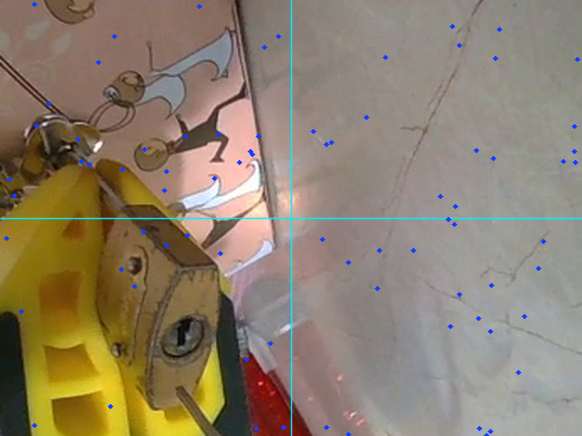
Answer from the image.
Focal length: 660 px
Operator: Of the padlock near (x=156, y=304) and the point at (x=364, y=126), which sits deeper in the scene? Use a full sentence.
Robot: Of the padlock near (x=156, y=304) and the point at (x=364, y=126), the more distant from the viewpoint is the point at (x=364, y=126).
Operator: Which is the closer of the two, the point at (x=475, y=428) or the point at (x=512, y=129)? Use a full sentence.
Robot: Looking at the point at (x=475, y=428) and the point at (x=512, y=129), the camera sits closer to the point at (x=512, y=129).
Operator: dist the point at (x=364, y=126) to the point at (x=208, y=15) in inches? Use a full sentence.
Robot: The segment joining the point at (x=364, y=126) and the point at (x=208, y=15) has a length of 2.1 inches.
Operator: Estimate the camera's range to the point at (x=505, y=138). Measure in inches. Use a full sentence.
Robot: The point at (x=505, y=138) has a depth from the camera of 3.9 inches.
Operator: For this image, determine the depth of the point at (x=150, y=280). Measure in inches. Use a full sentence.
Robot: The camera's distance to the point at (x=150, y=280) comes out to 4.4 inches.
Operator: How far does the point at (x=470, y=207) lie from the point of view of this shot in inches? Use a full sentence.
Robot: The z-distance from the camera to the point at (x=470, y=207) is 4.6 inches.
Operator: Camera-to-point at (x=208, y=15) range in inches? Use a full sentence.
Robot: Relative to the camera, the point at (x=208, y=15) sits at a depth of 6.5 inches.
